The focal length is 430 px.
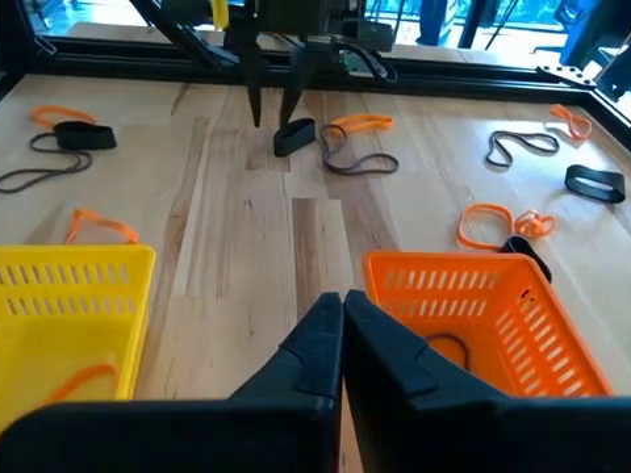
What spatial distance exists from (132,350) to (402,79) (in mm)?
482

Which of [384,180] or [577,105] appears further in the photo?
[577,105]

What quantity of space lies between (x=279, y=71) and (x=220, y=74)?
0.241ft

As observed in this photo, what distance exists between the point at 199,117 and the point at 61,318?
275 millimetres

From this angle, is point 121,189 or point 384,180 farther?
point 384,180

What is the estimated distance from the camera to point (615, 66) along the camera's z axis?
259.5cm

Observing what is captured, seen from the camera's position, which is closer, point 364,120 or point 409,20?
point 364,120

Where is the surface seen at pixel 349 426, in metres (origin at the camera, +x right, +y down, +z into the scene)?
(0.019, 0.108, 0.242)

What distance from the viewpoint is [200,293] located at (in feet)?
0.97

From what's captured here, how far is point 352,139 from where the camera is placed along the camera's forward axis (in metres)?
0.47

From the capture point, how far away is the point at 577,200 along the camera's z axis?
0.43 metres

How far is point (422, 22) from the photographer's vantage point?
2.88 m

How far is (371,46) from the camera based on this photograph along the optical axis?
343 millimetres

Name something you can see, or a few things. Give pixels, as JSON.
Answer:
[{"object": "short thick black band", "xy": [293, 135]}]

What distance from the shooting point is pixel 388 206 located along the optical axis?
388 mm

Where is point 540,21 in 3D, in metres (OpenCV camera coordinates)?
(1.724, -1.645, 3.285)

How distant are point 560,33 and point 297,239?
369.0cm

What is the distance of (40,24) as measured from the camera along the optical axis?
509 mm
